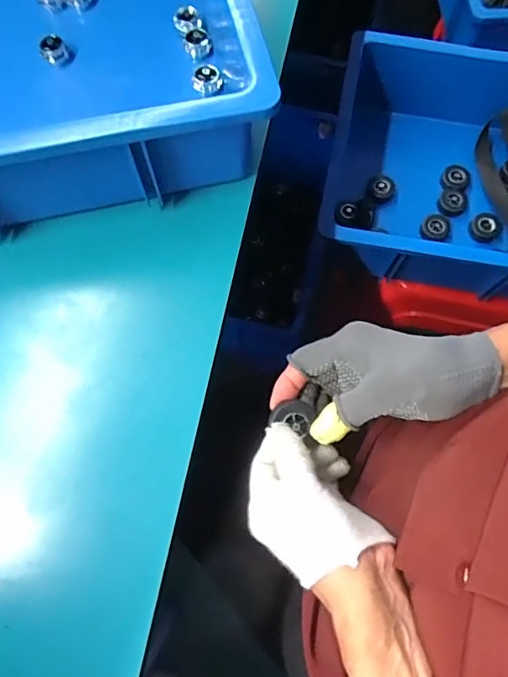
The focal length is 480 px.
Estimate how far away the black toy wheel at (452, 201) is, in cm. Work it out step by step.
Edges: (437, 203), (467, 203)
Actual size ≈ 4.2 cm
Size in pixels = 467 - 437 = 30 px
Depth = focal length * actual size / size in pixels = 480 * 4.2 / 30 = 67.2 cm
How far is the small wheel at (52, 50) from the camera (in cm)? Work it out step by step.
Edges: (54, 34), (54, 66)
Actual size ≈ 2.7 cm
Size in pixels = 66 - 34 = 32 px
Depth = focal length * actual size / size in pixels = 480 * 2.7 / 32 = 40.5 cm
